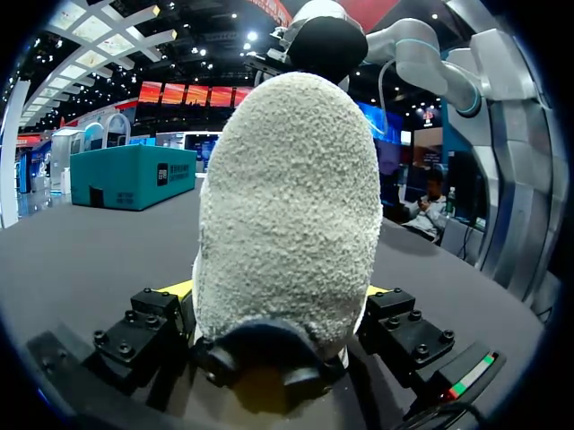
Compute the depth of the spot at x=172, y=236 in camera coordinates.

23.5cm

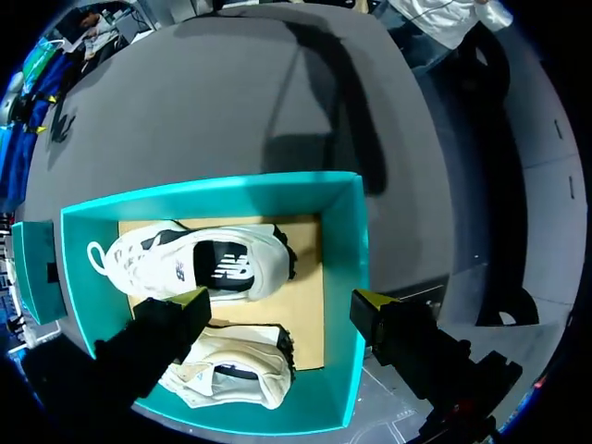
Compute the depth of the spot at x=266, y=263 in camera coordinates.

14.8cm

